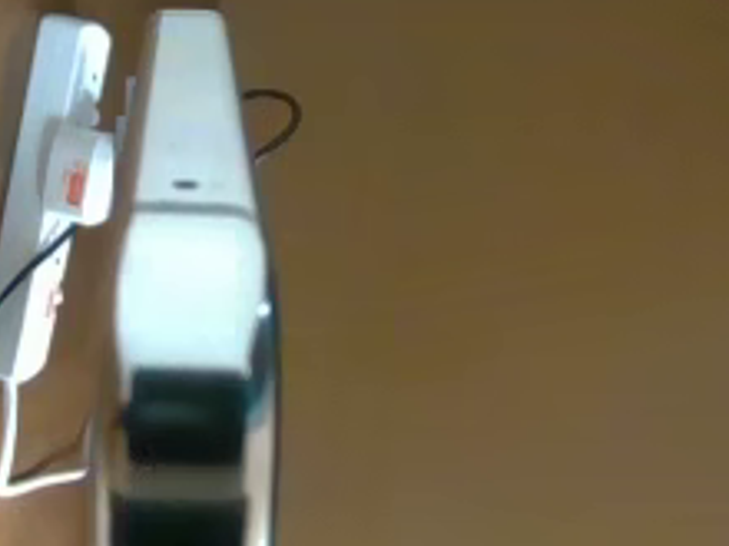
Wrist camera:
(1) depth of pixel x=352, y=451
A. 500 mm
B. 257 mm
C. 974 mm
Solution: C. 974 mm
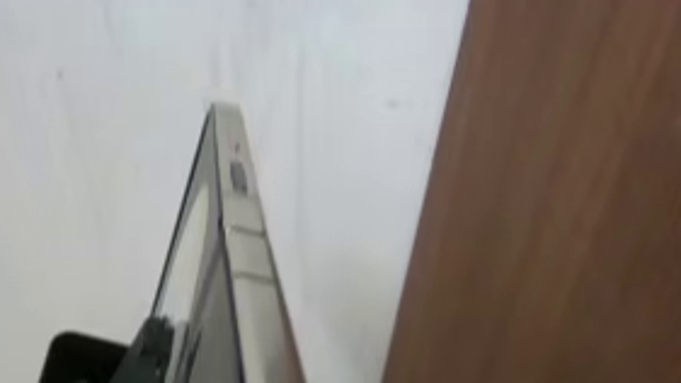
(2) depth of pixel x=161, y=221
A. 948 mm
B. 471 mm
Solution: B. 471 mm
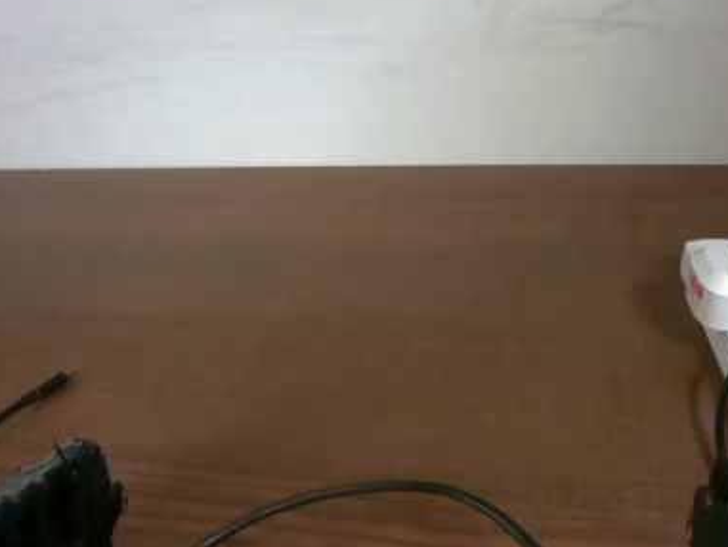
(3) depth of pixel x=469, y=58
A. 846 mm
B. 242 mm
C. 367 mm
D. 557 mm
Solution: D. 557 mm
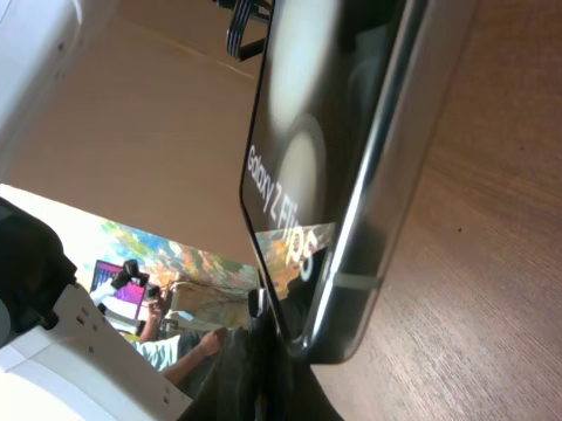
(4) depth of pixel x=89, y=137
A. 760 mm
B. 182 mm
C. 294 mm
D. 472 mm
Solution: A. 760 mm
